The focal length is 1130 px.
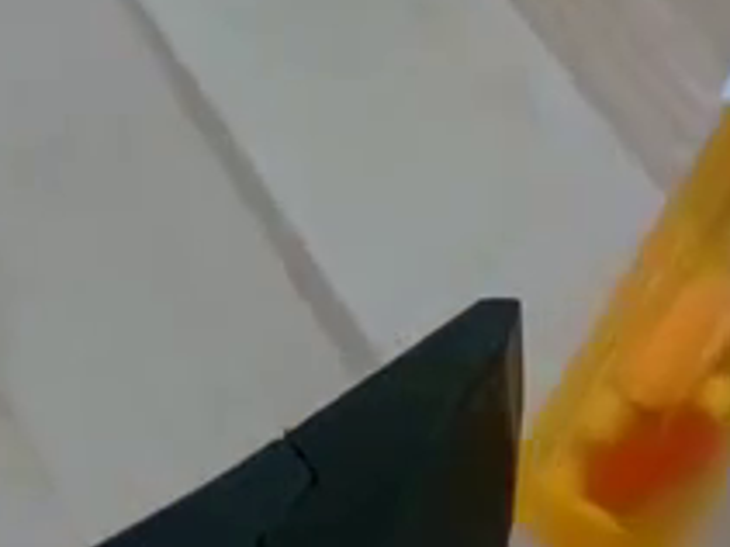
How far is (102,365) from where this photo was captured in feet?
0.535

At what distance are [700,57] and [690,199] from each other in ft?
0.098

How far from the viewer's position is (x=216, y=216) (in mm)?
164

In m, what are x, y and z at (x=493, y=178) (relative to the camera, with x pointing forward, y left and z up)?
(0.154, -0.018, 0.013)

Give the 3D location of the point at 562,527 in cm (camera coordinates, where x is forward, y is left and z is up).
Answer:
(12.9, -2.3, -2.9)

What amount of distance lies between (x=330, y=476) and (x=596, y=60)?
9.7cm

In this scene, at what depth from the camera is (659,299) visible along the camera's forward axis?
12.7cm

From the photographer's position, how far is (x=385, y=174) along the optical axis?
0.158 m

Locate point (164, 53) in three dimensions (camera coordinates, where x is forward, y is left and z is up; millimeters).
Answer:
(172, 28, 32)

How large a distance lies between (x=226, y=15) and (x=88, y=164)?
29 millimetres

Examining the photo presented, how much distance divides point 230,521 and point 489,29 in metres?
0.105

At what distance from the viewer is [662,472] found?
0.124 metres

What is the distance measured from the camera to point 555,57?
15.5cm

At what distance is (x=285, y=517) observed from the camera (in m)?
0.069

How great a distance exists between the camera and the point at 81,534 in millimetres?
158

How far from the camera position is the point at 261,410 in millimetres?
155

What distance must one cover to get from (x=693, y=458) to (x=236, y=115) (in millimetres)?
82
